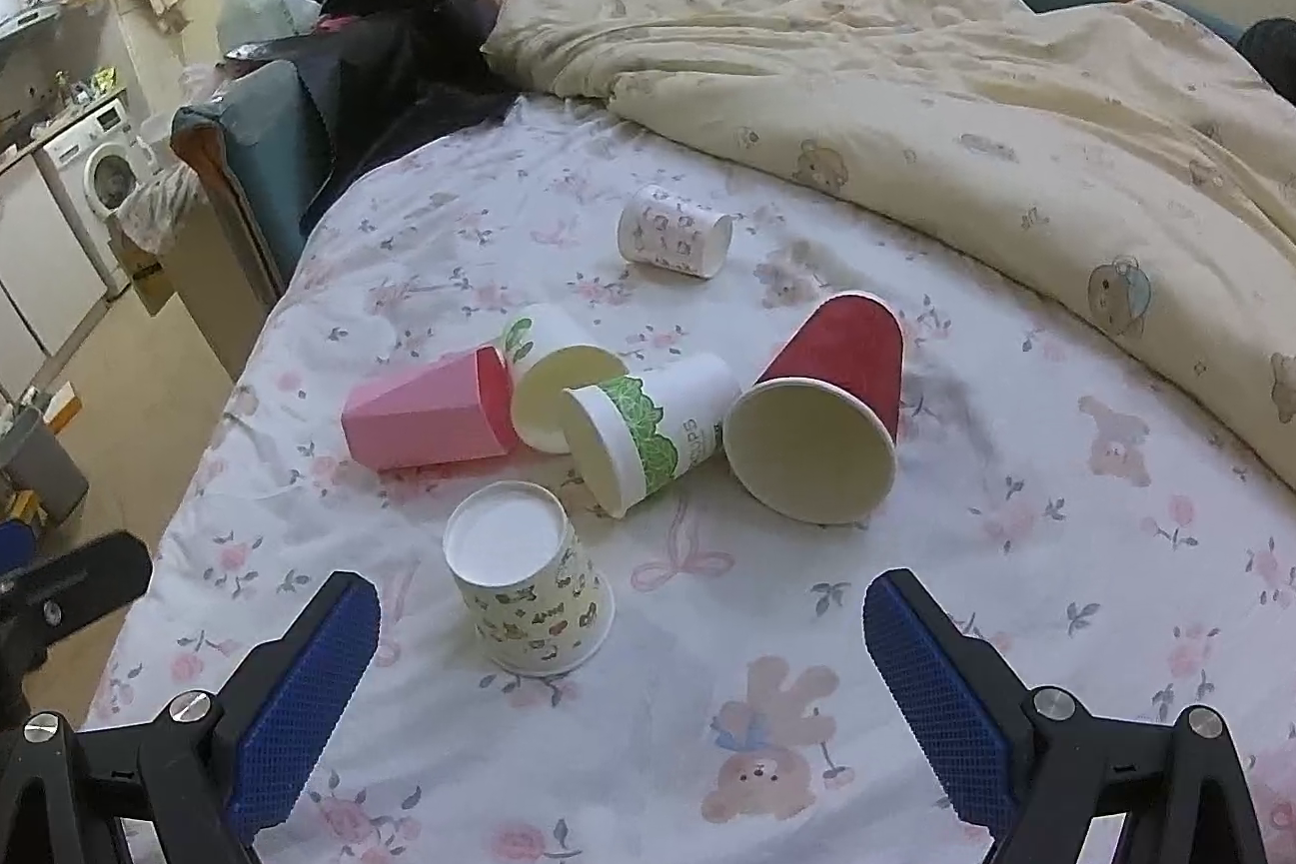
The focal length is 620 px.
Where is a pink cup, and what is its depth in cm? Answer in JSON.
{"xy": [430, 412], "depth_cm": 33.1}
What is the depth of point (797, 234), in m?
0.484
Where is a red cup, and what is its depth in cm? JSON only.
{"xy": [821, 408], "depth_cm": 26.7}
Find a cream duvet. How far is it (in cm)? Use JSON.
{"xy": [1044, 101], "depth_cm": 49.9}
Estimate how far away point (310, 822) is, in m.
0.204
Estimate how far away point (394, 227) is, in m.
0.592
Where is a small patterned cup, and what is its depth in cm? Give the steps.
Position in the image: (675, 232)
Edge pixels: (619, 219), (728, 246)
Size in pixels = √((728 − 619)² + (246 − 219)²) = 112 px
Actual size ≈ 8.8 cm
Depth = focal length × actual size / size in pixels = 620 × 8.8 / 112 = 48.7 cm
